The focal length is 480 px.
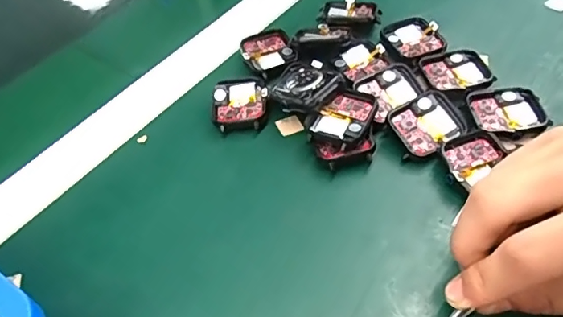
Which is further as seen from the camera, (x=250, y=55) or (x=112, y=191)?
(x=250, y=55)

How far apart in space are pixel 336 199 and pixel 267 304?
0.238 ft

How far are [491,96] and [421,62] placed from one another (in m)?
0.05

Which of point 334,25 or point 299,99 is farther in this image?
point 334,25

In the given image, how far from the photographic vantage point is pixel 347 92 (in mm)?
309

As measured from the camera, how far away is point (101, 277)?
0.26 m

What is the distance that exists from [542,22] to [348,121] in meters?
0.19

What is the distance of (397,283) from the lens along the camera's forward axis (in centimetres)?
24.5

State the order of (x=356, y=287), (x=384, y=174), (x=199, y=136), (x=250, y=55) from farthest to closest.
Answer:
(x=250, y=55)
(x=199, y=136)
(x=384, y=174)
(x=356, y=287)

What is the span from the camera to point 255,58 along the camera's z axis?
0.36 meters

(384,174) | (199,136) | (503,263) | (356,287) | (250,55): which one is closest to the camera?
(503,263)

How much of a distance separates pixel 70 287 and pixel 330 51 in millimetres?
226

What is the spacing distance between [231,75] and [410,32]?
5.40 inches

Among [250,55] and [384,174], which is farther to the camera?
[250,55]

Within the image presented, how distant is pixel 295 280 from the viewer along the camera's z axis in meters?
0.25

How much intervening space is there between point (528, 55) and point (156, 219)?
0.921 feet

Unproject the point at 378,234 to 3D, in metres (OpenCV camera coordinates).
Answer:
(0.053, 0.041, 0.263)

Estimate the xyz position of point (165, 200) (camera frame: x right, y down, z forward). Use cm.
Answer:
(-7.0, 2.5, 29.1)

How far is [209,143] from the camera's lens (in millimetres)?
315

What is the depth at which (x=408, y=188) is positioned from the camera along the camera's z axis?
0.919ft

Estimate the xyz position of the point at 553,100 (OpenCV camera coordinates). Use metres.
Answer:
(0.176, -0.038, 0.312)

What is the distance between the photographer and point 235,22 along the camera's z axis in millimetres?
399

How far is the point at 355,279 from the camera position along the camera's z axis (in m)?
0.25
